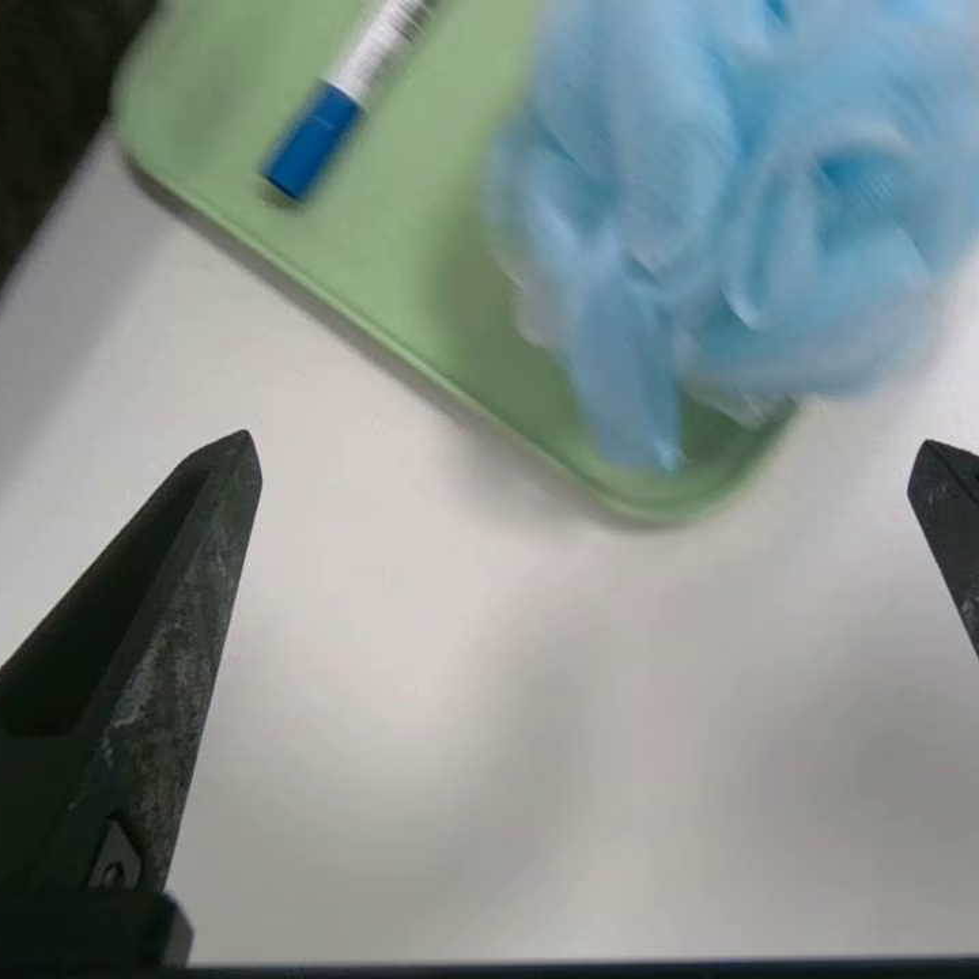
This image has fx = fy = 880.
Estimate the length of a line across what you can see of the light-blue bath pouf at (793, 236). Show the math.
True size ≈ 11.3 cm
Edge pixels: (494, 236), (978, 236)
Apparent size = 978 − 494 = 484 px
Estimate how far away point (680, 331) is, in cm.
19.4
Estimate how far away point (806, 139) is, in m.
0.164
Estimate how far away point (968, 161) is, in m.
0.172
